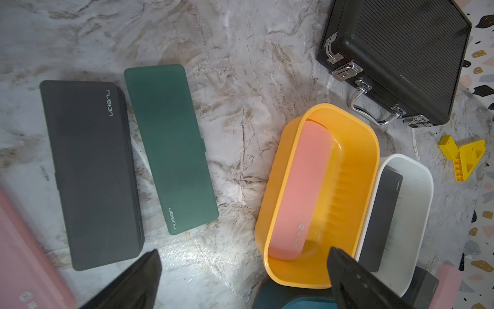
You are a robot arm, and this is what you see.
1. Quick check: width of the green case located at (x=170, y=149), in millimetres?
69 mm
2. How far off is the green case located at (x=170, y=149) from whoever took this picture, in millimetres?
217 mm
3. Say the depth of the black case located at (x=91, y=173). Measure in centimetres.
19.1 cm
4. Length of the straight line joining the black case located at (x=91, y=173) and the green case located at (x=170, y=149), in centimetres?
8.5 cm
